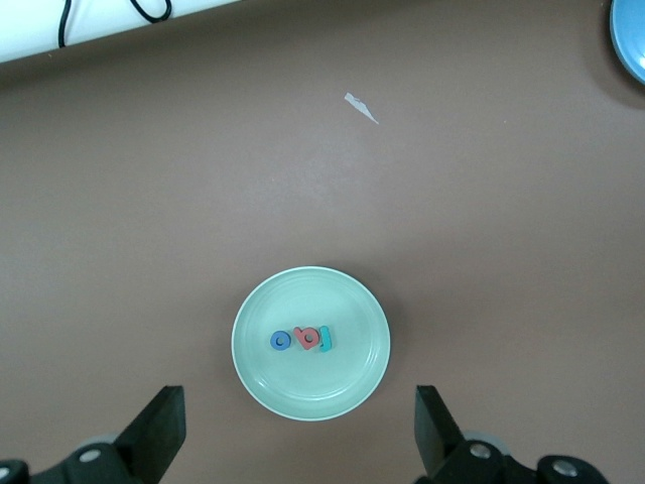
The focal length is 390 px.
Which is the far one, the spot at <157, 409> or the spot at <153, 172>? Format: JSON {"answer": "spot at <153, 172>"}
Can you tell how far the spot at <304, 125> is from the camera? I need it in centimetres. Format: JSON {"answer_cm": 49.8}
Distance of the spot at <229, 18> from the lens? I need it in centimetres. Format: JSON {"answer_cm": 48.9}
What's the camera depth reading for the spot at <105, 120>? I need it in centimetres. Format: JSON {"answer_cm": 49.6}
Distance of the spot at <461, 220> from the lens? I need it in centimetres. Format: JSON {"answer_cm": 50.6}
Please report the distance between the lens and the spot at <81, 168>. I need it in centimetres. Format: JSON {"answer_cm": 50.0}
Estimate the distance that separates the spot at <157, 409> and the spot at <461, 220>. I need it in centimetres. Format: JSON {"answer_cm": 45.1}
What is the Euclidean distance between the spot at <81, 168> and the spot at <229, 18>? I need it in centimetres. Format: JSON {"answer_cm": 27.0}
